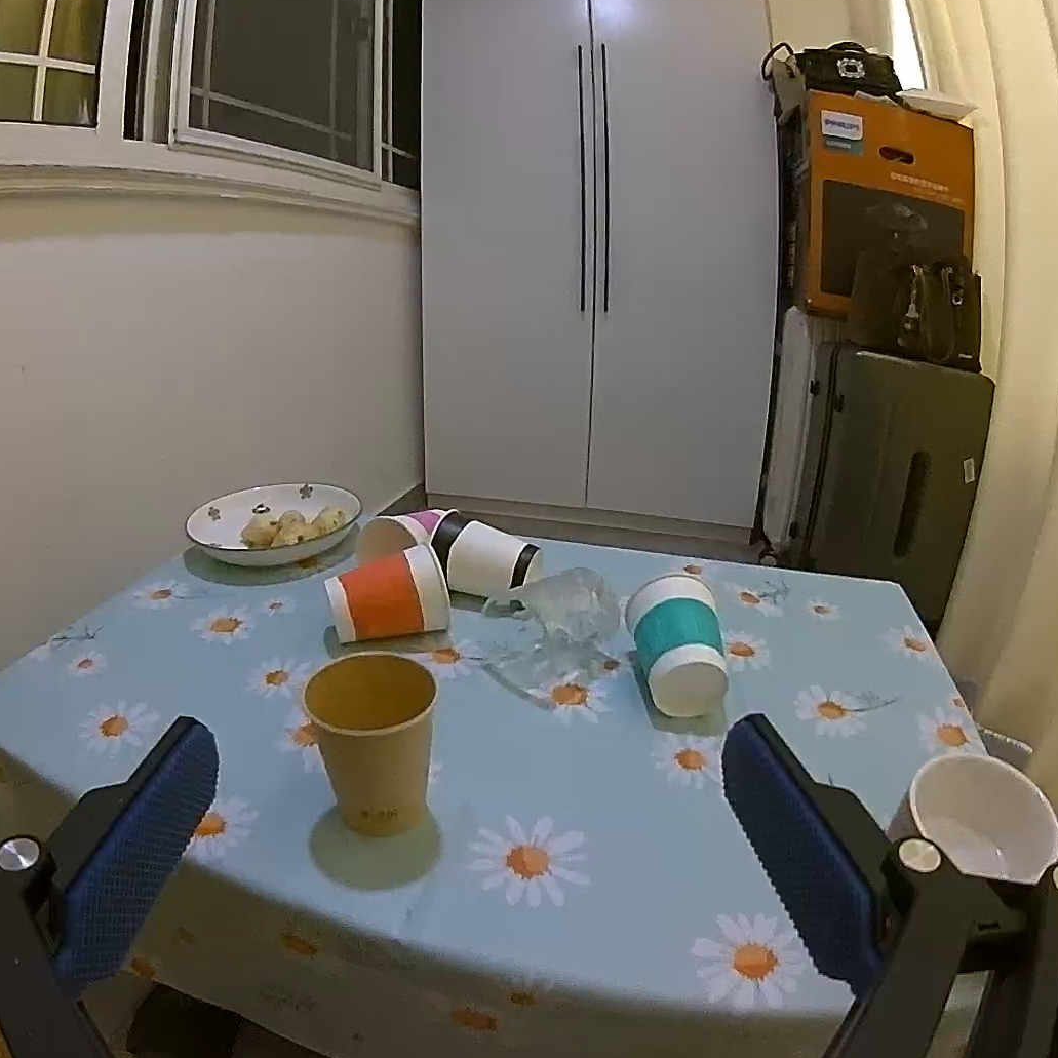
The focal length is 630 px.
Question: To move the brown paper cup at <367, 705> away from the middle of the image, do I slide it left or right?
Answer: Left

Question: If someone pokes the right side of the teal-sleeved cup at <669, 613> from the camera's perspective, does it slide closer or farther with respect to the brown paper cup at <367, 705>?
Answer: Closer

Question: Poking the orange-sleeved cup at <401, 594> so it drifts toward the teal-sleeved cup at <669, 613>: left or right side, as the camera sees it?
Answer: Left

